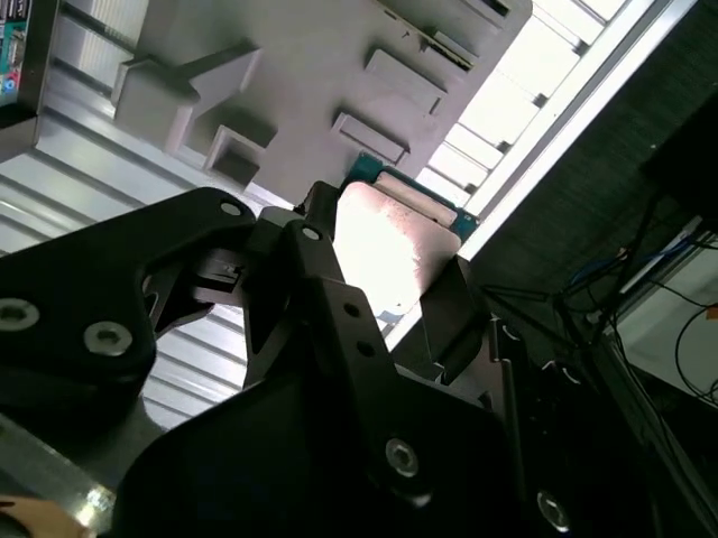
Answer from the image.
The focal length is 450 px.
Q1. What's the camera's distance to point (51, 205)?
A1. The distance from the camera to point (51, 205) is 381 mm.

Q2. Need depth of point (528, 137) from the camera.
A2. The camera sees point (528, 137) at a depth of 328 mm.

Q3. Out of point (589, 259) and point (531, 114), which is closer in?
A3. Between point (589, 259) and point (531, 114), the one closer to the camera is point (531, 114).

Q4. How far off is point (491, 198) from whoever took this picture?
A4. By my estimate, point (491, 198) is 356 mm from the camera.

Q5. Based on this photo, what's the distance between point (589, 259) and point (333, 52)?
A5. Between point (589, 259) and point (333, 52), the distance is 1256 mm.

Q6. What's the camera's distance to point (333, 52)?
A6. The depth at point (333, 52) is 300 mm.

Q7. Please compute the straight-line distance between point (491, 198) and point (51, 205).
A7. Going straight from point (491, 198) to point (51, 205) covers 374 mm.

